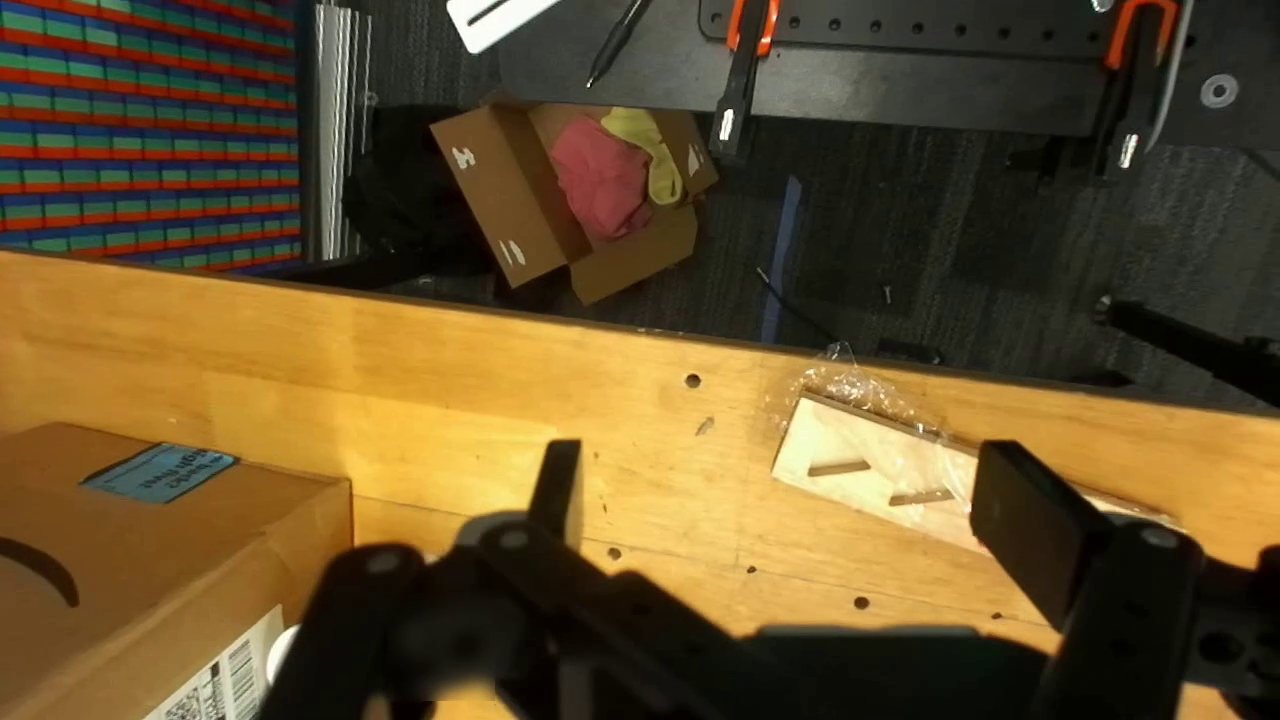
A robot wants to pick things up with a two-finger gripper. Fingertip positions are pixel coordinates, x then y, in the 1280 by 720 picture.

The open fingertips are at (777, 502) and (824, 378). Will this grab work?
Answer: No

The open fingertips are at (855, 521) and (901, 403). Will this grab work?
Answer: Yes

